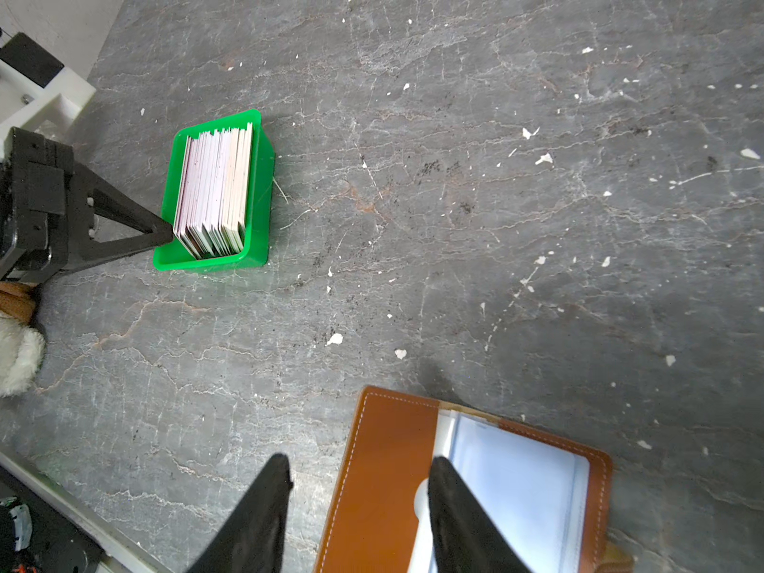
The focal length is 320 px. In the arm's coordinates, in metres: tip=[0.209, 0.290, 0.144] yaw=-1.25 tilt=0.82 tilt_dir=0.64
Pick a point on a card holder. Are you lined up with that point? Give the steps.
Card holder: pixel (392, 472)
Going straight down, the gripper lands at: (413, 430)
Error right in the picture ≈ -0.012 m
Error up in the picture ≈ -0.021 m
Picture right, in the arm's axes = (cos(yaw), sin(yaw)) = (cos(-1.25), sin(-1.25)) = (0.315, -0.949)
Picture up, in the arm's axes = (-sin(yaw), cos(yaw)) = (0.949, 0.315)
Move = error right × picture right + error up × picture up = -0.012 × (0.315, -0.949) + (-0.021) × (0.949, 0.315) = (-0.024, 0.005) m
New position = tip + move = (0.209, 0.290) + (-0.024, 0.005) = (0.185, 0.295) m
Distance to move = √((-0.024)² + 0.005²) = 0.025 m
Lined up (within 0.02 m)? 0.025 ≥ 0.02, so no
